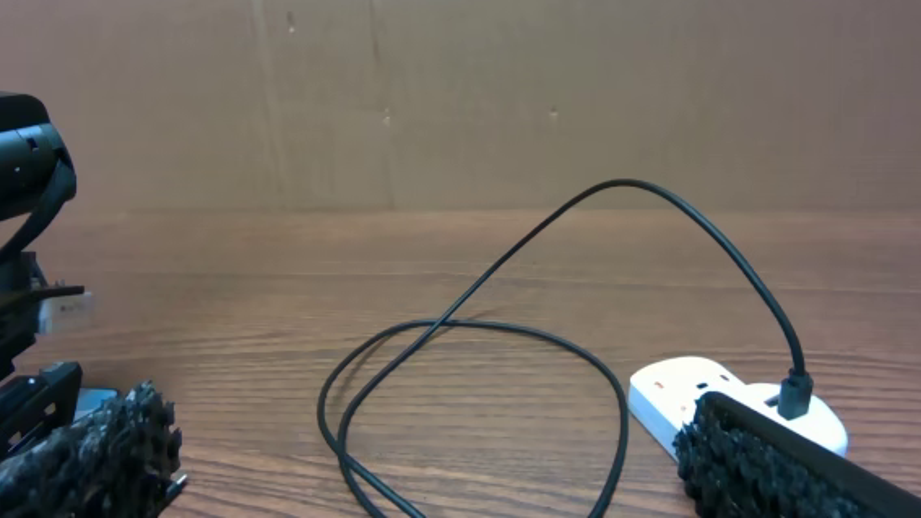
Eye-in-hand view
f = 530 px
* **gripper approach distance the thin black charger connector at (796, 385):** 4.4 in.
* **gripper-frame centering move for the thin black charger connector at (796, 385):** Right 6.3 in, then down 3.6 in.
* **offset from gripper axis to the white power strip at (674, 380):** Right 5.6 in, then down 5.7 in.
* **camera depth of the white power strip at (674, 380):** 12.4 in.
